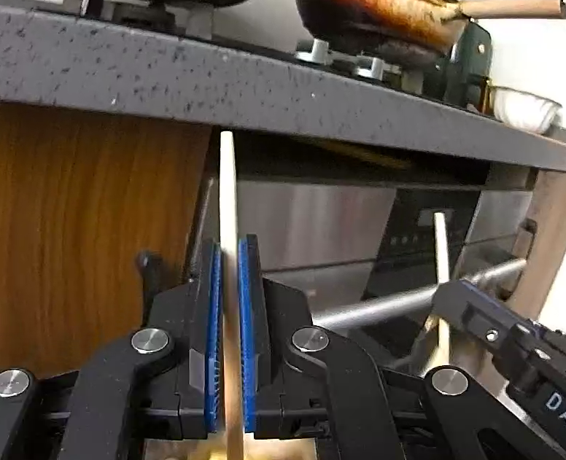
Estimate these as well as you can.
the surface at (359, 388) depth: 7.2 centimeters
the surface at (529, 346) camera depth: 14.8 centimeters
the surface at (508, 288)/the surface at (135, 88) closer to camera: The surface at (135, 88)
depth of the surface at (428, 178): 47.6 centimeters
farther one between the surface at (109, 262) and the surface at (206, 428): The surface at (109, 262)
